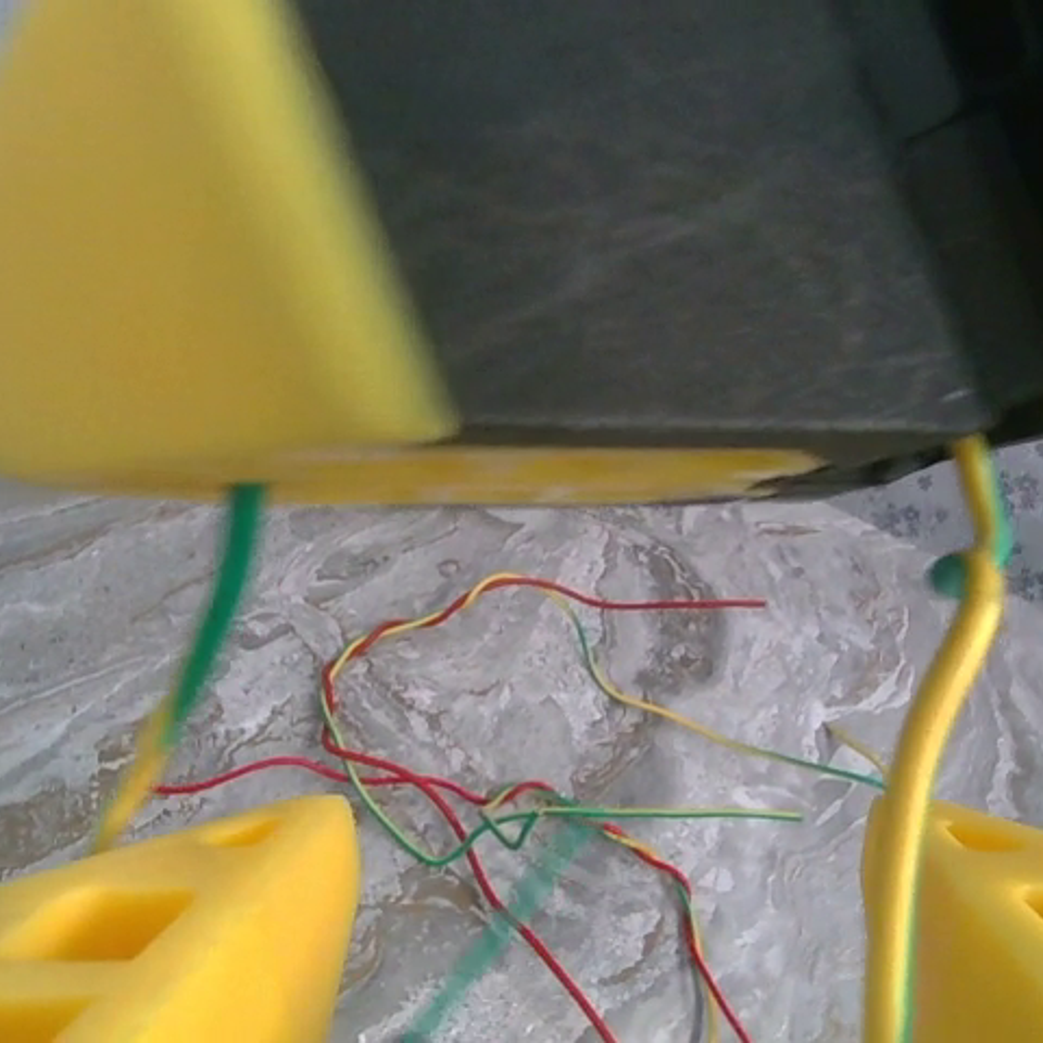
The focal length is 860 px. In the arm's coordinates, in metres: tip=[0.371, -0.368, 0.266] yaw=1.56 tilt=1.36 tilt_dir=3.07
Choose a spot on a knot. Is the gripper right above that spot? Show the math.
Knot: at (483, 809)
Where the gripper would land: (609, 843)
Error right in the picture ≈ 0.012 m (measured in the arm's xy plane; from this camera angle, the point appears left of the landing spot)
Error up in the picture ≈ 0.157 m
Picture right, in the arm's axes = (cos(yaw), sin(yaw)) = (cos(1.56), sin(1.56)) = (0.011, 1.000)
Picture up, in the arm's axes = (-sin(yaw), cos(yaw)) = (-1.000, 0.011)
Move = error right × picture right + error up × picture up = 0.012 × (0.011, 1.000) + 0.157 × (-1.000, 0.011) = (-0.157, 0.014) m
Target = tip + move = (0.371, -0.368) + (-0.157, 0.014) = (0.214, -0.354) m
Length of the move = √((-0.157)² + 0.014²) = 0.158 m
Lined up (within 0.02 m)? 0.158 ≥ 0.02, so no
